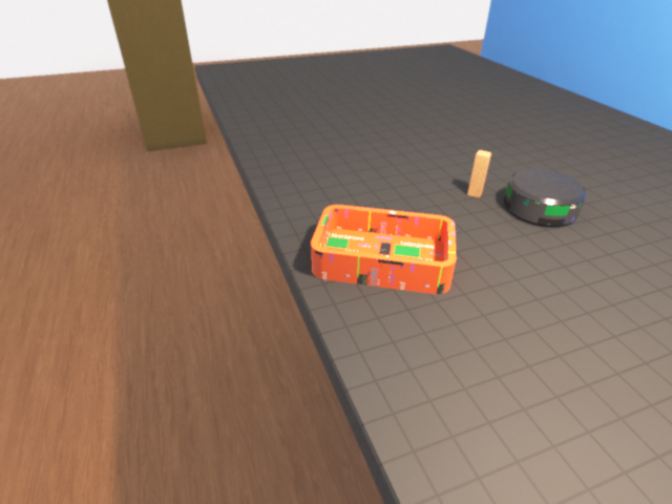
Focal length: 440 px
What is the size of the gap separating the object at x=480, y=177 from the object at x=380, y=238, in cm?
11.7
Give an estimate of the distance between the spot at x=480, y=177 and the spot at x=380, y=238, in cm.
16.5
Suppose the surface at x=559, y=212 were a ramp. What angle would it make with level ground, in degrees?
90
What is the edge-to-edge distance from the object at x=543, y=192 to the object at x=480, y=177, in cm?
2.8
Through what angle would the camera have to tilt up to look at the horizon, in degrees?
37
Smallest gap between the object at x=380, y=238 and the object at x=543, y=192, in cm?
10.7
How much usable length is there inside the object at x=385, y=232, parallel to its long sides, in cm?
12.2
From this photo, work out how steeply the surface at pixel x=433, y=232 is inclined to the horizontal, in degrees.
90
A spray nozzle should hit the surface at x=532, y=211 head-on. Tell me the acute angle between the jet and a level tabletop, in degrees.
0
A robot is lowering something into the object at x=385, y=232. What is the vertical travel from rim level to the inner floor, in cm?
2.7
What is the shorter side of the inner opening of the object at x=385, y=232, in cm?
7.3
